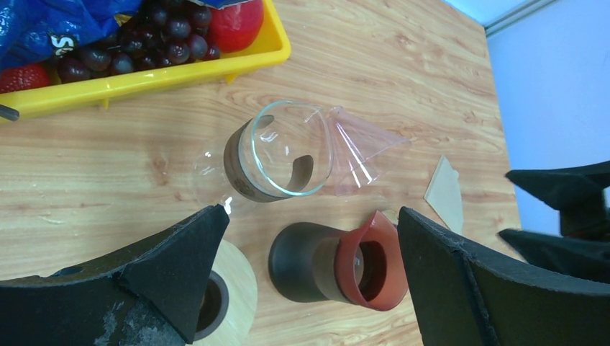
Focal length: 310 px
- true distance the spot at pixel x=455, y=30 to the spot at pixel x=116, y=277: 83.4 cm
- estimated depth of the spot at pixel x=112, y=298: 6.8 cm
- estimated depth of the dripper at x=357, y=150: 45.7 cm
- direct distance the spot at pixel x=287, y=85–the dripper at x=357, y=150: 13.7 cm
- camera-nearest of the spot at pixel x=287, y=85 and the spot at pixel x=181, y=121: The spot at pixel x=181, y=121
